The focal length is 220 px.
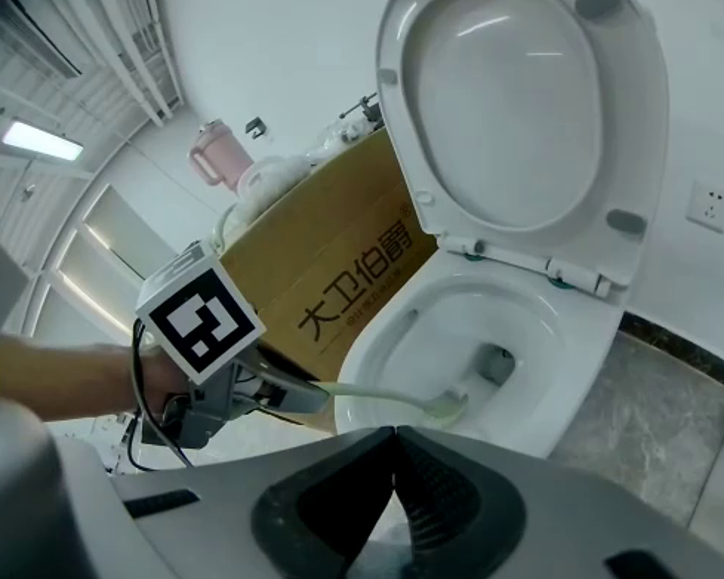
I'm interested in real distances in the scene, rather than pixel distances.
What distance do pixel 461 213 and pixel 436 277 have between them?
0.431 feet

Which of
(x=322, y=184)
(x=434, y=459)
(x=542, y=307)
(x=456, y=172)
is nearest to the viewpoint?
(x=434, y=459)

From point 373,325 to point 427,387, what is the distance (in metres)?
0.17

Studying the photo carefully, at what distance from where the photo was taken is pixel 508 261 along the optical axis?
0.33m

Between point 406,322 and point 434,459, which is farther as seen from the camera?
point 406,322

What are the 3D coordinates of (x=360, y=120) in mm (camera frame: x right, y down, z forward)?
(-14, -425, 507)

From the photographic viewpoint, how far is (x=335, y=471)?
60 mm

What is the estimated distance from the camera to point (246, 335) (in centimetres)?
14.9

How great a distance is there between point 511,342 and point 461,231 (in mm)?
244

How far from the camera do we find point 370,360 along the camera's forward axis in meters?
0.39

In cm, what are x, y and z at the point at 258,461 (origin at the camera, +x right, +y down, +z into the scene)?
(-4.0, 6.0, 6.5)

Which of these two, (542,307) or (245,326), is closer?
(245,326)

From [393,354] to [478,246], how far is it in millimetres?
263

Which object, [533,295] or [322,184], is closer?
[533,295]

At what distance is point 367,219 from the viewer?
0.49 metres

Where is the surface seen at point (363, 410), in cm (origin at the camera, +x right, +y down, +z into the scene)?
(-0.1, 19.7, 33.2)

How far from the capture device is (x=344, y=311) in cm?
52.4

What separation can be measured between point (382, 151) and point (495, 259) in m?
0.32

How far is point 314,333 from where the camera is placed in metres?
0.50

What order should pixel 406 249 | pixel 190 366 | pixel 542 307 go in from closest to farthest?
pixel 190 366 < pixel 542 307 < pixel 406 249

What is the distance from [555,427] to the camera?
0.16 m

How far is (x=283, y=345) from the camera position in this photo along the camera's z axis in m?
0.47

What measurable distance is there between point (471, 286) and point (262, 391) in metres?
0.38
